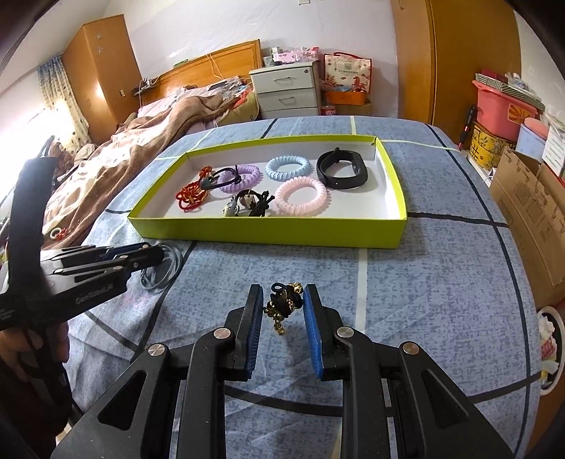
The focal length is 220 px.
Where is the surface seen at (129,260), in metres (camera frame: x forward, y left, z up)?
(0.146, 0.124, -0.019)

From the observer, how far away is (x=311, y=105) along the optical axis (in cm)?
117.1

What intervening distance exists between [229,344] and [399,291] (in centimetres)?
12.0

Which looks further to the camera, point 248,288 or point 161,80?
point 161,80

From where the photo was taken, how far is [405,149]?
25.6 centimetres

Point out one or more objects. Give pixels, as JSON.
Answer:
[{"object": "black-and-gold beaded tie", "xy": [284, 305]}]

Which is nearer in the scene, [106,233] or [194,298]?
[194,298]

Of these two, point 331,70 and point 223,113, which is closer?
point 223,113

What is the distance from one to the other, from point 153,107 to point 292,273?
84.82 inches

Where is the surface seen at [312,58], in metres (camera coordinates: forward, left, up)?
(1.126, -0.221, 1.256)

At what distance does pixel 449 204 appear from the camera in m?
0.175

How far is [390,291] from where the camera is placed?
13.6cm

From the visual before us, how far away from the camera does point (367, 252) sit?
0.530 ft

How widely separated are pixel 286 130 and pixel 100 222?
36.0 cm

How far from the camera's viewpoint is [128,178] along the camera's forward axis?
0.548 metres

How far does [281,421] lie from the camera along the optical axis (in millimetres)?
91

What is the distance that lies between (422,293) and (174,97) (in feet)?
6.795

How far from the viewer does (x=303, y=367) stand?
4.47 inches
